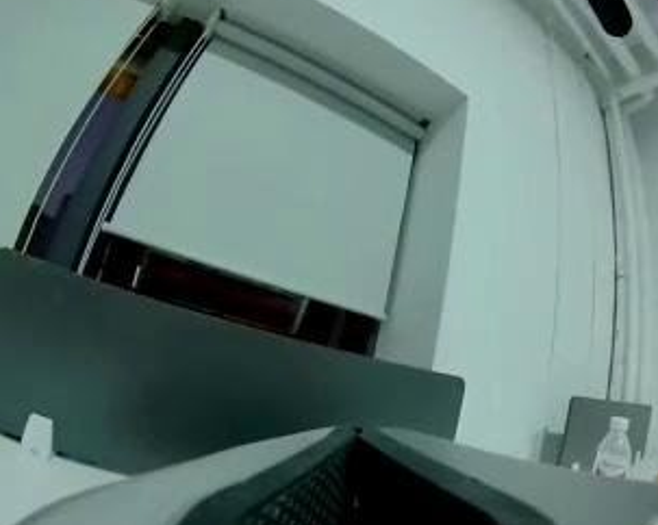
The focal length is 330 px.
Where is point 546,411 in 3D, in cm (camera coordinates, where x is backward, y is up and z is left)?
(-81.6, -44.8, -65.0)

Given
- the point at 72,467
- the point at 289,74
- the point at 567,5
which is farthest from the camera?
the point at 567,5

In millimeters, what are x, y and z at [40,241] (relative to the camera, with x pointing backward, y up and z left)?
(-543, 45, 579)

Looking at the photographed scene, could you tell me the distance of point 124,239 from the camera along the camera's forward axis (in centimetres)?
62.6

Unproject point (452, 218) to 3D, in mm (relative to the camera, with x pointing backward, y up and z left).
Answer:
(-736, 106, -290)

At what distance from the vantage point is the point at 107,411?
358 mm

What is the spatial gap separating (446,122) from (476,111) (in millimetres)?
93

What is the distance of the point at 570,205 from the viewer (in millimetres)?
1034

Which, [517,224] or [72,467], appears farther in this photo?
[517,224]

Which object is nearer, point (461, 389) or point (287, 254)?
point (461, 389)

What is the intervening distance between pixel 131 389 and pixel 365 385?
13.21 inches

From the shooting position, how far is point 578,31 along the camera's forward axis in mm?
1213

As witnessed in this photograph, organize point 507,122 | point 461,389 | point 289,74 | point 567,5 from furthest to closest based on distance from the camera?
point 567,5, point 507,122, point 289,74, point 461,389

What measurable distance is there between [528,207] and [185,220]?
3.079 ft

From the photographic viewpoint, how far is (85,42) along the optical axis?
22.80 inches

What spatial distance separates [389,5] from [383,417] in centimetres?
101.7

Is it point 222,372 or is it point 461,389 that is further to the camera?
point 461,389

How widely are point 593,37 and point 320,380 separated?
209.1 cm

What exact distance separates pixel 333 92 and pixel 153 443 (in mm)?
915

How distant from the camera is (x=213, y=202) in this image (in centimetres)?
70.1

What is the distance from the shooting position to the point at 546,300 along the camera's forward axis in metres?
0.87

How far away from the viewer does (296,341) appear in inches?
18.06

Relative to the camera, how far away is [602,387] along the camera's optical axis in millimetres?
1015
